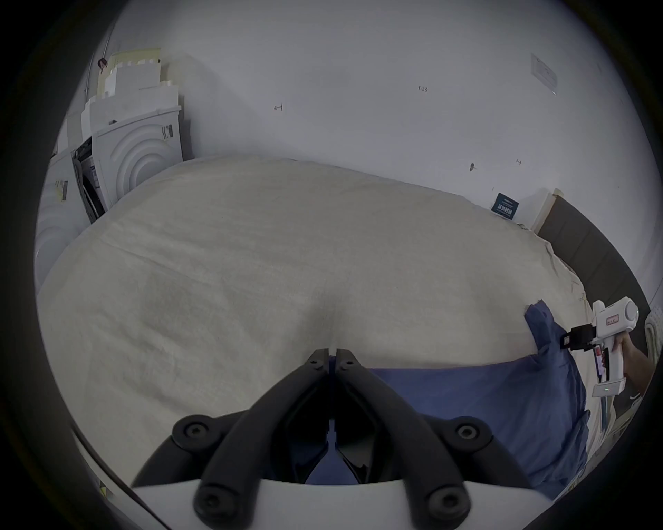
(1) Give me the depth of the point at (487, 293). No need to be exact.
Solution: approx. 32 cm
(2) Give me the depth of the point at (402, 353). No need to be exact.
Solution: approx. 22 cm
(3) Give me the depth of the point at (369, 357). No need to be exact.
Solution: approx. 21 cm
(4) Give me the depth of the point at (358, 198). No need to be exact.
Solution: approx. 54 cm
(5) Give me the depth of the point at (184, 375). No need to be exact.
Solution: approx. 16 cm
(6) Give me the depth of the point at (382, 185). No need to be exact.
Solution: approx. 69 cm
